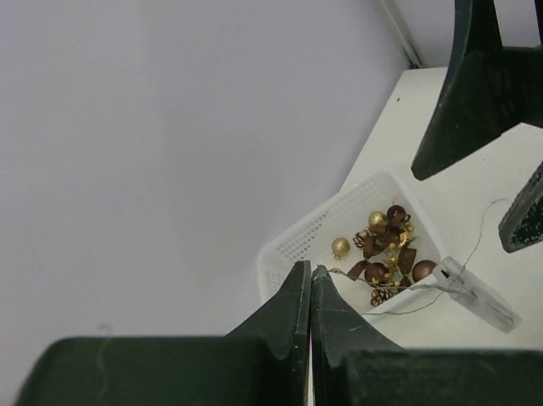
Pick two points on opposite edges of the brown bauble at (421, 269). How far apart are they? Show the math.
Actual size ≈ 4.2 cm
Edge pixels: (412, 274), (435, 263)
Size in the image = √((435 − 412)² + (274 − 263)²) = 25 px
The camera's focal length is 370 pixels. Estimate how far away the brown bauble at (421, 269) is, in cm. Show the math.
Depth = focal length × actual size ÷ size in the image = 370 × 4.2 ÷ 25 = 62.2 cm
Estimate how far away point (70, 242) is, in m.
0.552
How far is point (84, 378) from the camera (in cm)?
3.2
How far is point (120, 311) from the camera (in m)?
0.626
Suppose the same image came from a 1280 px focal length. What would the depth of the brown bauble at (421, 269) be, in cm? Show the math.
Depth = focal length × actual size ÷ size in the image = 1280 × 4.2 ÷ 25 = 215.0 cm
